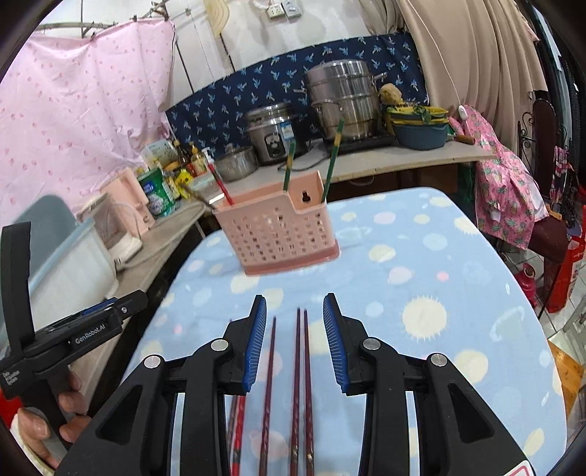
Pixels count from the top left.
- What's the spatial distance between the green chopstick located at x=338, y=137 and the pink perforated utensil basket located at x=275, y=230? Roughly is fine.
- 18 centimeters
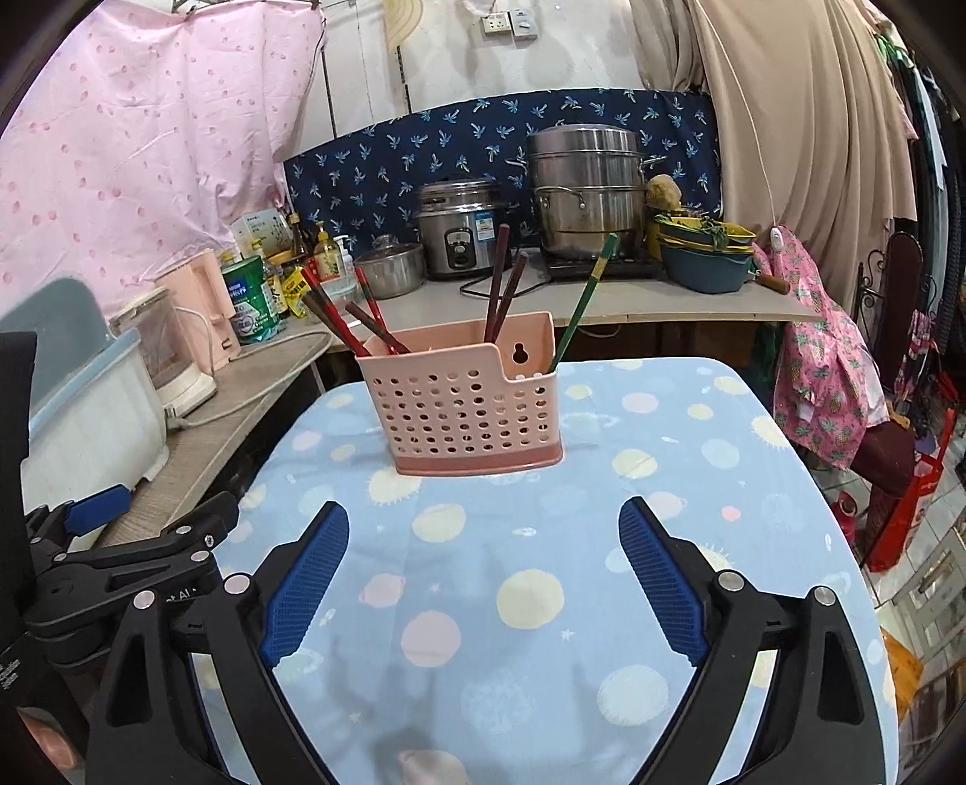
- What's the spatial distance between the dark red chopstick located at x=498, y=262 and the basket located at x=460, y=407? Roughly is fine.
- 14 centimeters
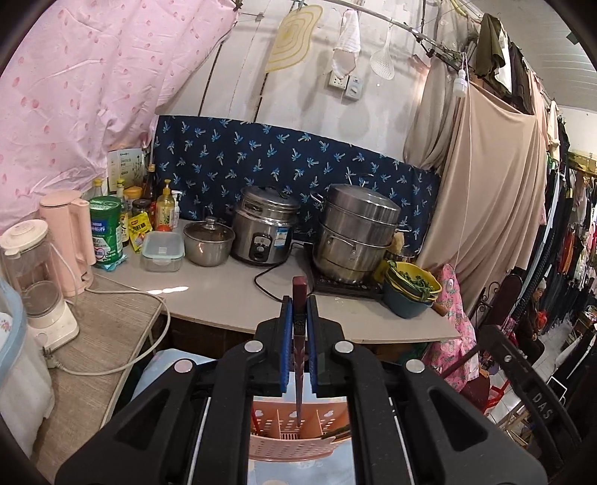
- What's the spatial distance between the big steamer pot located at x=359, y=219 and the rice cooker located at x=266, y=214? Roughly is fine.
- 31 centimeters
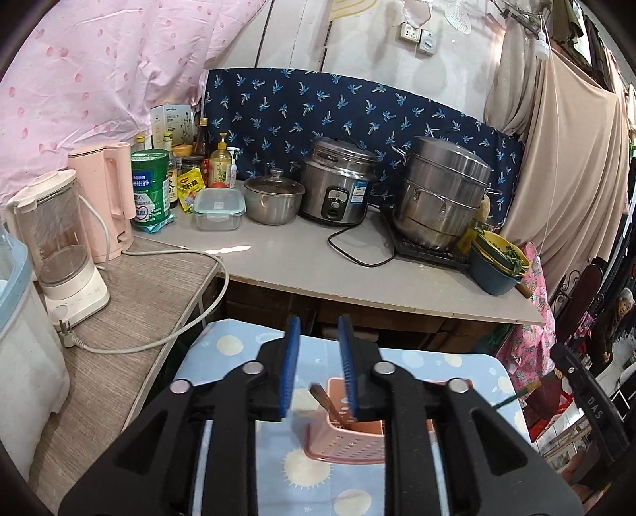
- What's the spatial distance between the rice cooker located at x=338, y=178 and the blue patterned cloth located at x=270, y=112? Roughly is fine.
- 46 centimeters
